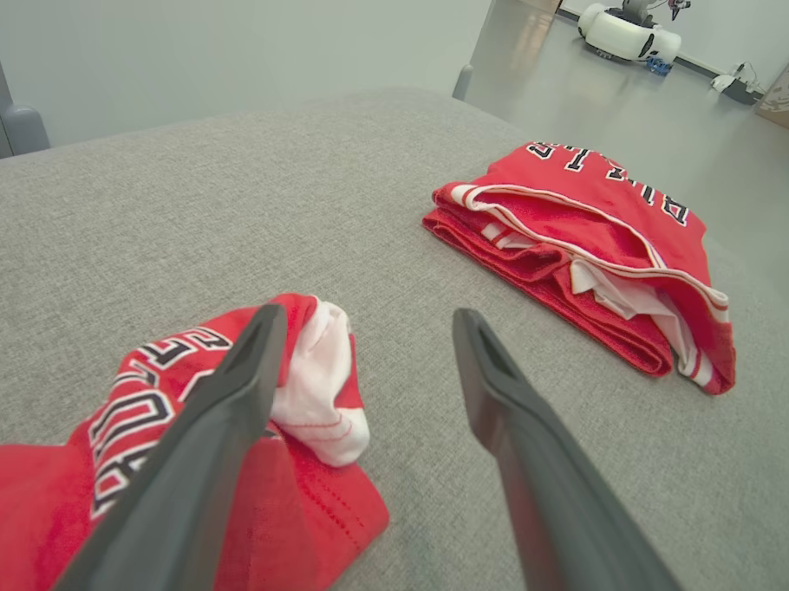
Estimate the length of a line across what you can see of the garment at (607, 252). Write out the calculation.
Real span ≈ 17.1 cm
Edges: (487, 173), (732, 334)
Span in pixels = √((732 − 487)² + (334 − 173)²) = 293 px
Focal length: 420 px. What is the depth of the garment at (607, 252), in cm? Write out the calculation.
Depth = focal length × real span / span in pixels = 420 × 17.1 / 293 = 24.5 cm
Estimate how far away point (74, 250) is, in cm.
19.4
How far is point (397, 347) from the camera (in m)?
0.197
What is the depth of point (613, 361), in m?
0.231
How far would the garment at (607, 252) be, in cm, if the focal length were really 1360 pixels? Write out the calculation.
Depth = focal length × real span / span in pixels = 1360 × 17.1 / 293 = 79.4 cm
